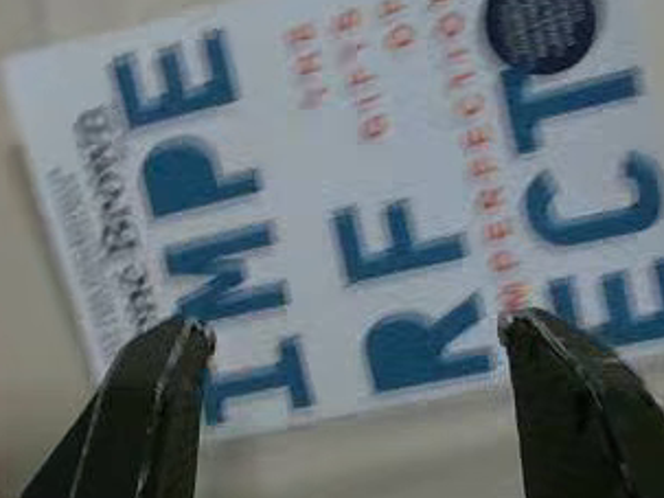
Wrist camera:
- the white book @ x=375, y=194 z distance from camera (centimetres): 30
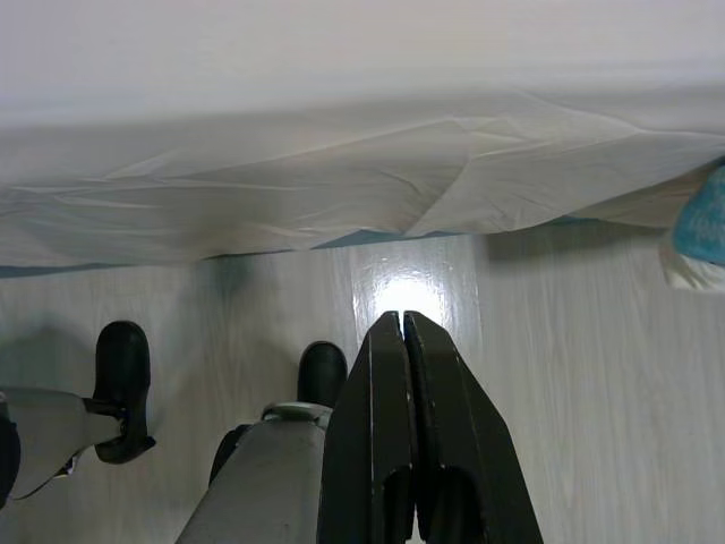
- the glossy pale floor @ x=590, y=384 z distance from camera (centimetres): 70
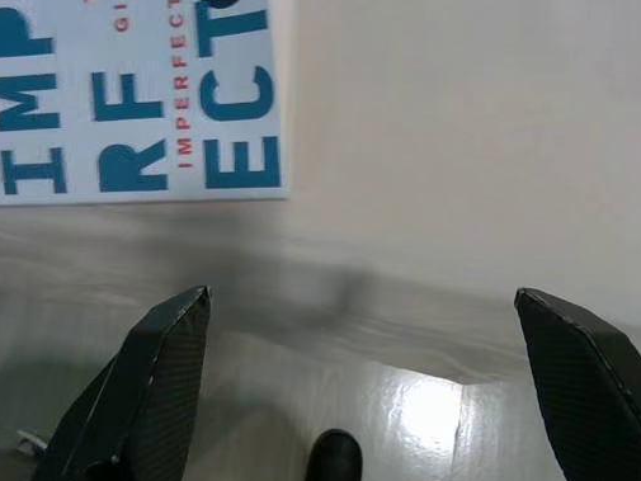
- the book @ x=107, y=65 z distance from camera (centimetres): 26
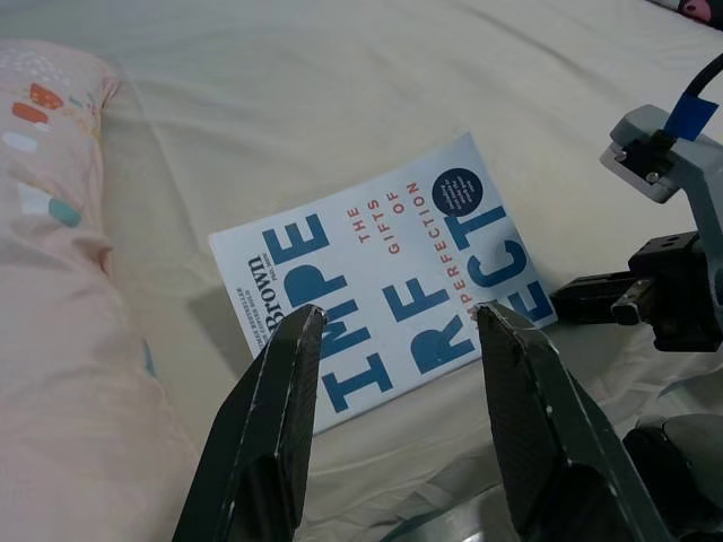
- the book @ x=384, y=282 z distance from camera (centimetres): 32
